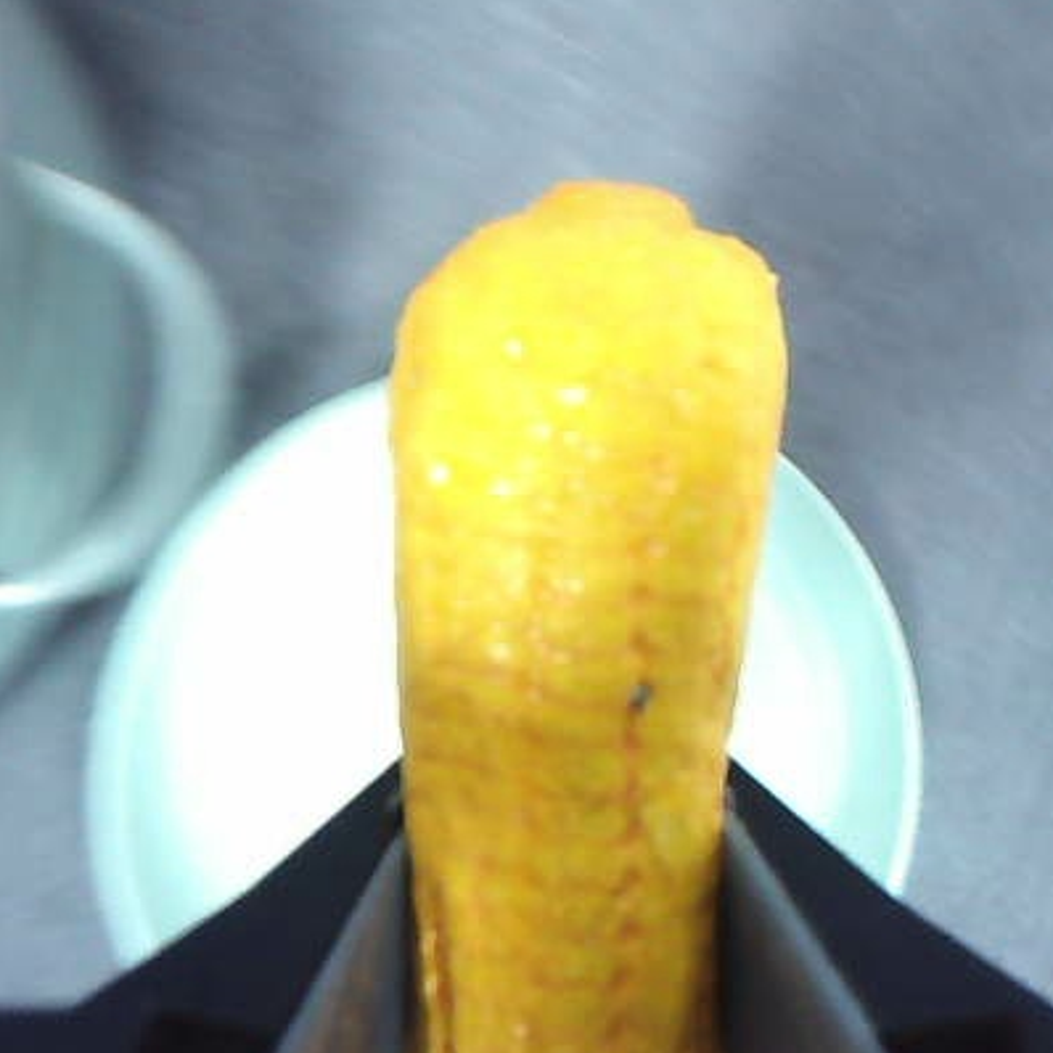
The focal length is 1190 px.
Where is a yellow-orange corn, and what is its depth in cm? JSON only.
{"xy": [586, 392], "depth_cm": 9.3}
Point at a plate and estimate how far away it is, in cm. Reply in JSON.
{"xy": [244, 697], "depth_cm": 29.9}
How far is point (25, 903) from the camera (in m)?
0.294
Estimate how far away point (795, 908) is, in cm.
10.0
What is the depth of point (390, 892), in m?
0.104
